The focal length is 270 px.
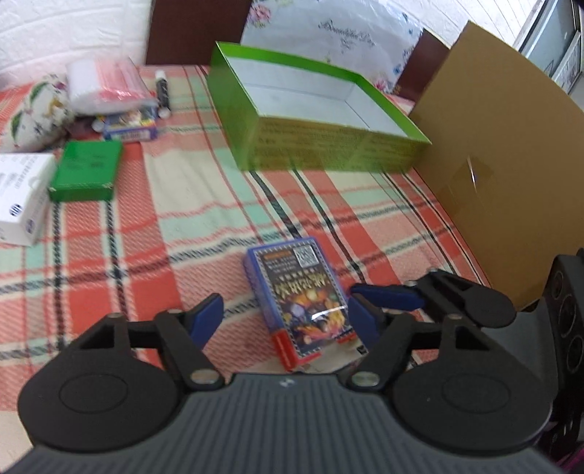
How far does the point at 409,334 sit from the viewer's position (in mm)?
81

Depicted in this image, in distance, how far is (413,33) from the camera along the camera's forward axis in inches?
19.95

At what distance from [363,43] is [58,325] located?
27.87 inches

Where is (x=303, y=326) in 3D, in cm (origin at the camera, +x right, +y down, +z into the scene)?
(1.2, 5.8, 16.7)

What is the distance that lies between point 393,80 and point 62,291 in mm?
817

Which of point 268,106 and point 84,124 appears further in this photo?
point 268,106

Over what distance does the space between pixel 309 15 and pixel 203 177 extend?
42.6 centimetres

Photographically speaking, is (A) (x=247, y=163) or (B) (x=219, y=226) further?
(A) (x=247, y=163)

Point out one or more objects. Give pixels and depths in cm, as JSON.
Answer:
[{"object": "card box", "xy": [303, 295], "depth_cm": 18.0}]

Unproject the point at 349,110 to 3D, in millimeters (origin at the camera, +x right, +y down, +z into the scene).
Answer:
(119, -232, 457)

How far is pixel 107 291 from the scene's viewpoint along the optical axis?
5.98 inches

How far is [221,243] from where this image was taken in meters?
0.203

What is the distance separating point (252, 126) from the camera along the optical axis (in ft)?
0.733

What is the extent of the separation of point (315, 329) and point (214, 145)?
0.209m

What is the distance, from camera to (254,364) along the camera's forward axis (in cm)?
15.7

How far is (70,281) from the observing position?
0.144 m

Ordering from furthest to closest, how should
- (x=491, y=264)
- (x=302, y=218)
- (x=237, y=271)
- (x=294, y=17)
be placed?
(x=294, y=17) > (x=491, y=264) > (x=302, y=218) > (x=237, y=271)

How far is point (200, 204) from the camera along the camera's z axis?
8.61 inches
